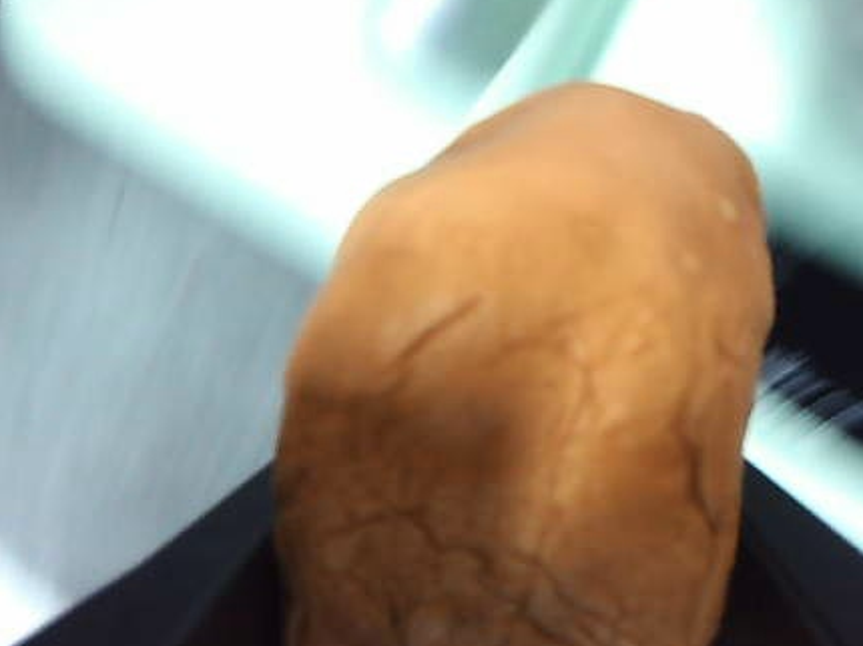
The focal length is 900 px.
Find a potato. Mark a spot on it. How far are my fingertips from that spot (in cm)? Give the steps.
Where the fingertips would meet: at (501, 457), depth ≈ 12.3 cm
Potato: at (528, 424), depth ≈ 8.3 cm
Forward = object depth − fingertip depth = 8.3 − 12.3 = -4.0 cm
Right of the fingertips ≈ 0.2 cm
Down from the fingertips ≈ -1.3 cm
Straight-line distance = √(forward² + right² + down²) = √((-4.0)² + 0.2² + (-1.3)²) = 4.2 cm
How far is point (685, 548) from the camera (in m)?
0.084
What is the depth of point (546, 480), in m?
0.083
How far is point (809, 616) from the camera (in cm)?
7.6
